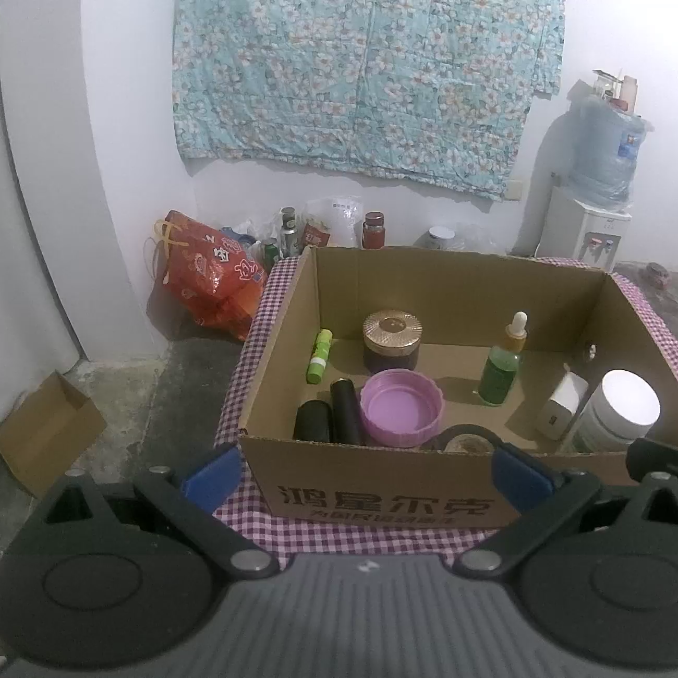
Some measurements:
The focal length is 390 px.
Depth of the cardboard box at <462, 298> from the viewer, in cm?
That's 37.4 cm.
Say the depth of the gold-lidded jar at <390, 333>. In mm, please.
The camera is 361 mm from the gold-lidded jar at <390, 333>.
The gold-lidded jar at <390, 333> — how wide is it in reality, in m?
Probably around 0.053 m.
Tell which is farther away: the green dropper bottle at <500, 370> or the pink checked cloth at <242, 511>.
Probably the green dropper bottle.
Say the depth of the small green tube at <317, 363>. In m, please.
About 0.367 m.
